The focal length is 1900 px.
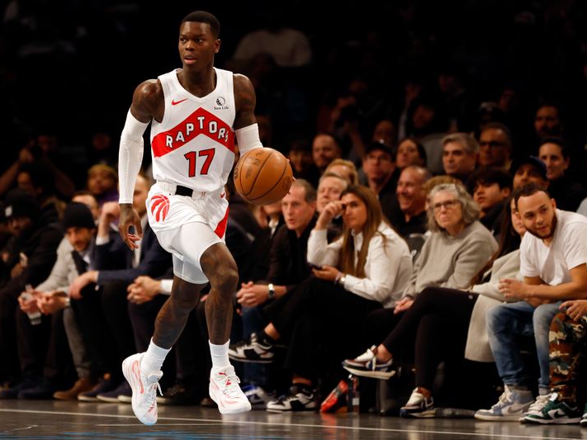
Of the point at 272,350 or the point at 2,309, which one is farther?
the point at 2,309

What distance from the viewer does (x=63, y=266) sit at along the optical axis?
16.4 metres

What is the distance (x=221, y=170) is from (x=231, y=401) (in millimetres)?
1274

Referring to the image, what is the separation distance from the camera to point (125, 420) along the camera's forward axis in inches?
468

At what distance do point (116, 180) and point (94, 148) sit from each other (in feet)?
10.7

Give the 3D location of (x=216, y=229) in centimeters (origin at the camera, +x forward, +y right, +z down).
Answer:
(1020, -41, 5)

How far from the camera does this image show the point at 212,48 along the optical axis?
32.8 ft

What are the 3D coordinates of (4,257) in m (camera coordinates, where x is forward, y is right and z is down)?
(17.05, -2.59, 0.34)

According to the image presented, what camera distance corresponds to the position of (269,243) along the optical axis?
567 inches

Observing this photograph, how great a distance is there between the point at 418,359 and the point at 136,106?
9.88ft

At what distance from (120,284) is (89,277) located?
0.30m

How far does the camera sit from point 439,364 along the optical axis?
12414mm

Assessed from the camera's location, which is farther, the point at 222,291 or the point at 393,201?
the point at 393,201

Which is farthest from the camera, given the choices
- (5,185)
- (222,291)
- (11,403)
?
(5,185)

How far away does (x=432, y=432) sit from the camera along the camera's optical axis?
33.8 feet

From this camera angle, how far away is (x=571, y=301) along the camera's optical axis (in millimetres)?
10953

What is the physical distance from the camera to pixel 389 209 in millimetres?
15042

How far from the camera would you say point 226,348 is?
10.2 metres

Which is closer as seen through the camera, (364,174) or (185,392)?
(185,392)

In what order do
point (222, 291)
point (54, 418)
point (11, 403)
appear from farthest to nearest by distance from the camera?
1. point (11, 403)
2. point (54, 418)
3. point (222, 291)

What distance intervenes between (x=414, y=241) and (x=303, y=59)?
753cm

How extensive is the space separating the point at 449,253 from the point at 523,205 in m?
1.41

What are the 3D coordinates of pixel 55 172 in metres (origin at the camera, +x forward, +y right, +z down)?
(19.23, -2.40, -0.48)
